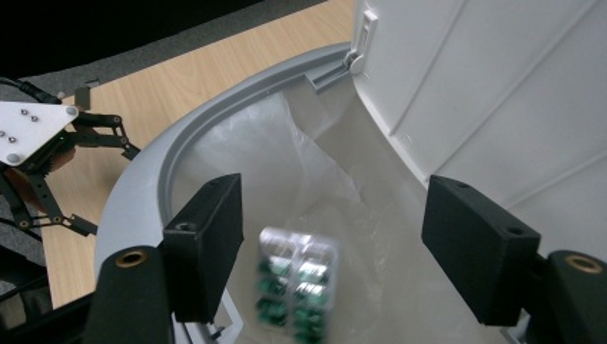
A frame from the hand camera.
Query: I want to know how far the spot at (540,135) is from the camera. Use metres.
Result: That's 0.106 m.
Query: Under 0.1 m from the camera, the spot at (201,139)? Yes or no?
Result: no
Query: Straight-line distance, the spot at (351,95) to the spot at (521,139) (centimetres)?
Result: Roughly 9.7 cm.
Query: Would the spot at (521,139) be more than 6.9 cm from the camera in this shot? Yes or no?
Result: yes
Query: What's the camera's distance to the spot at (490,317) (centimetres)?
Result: The camera is 6.9 cm from the spot at (490,317).
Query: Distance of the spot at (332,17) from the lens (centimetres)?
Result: The depth is 52.9 cm.
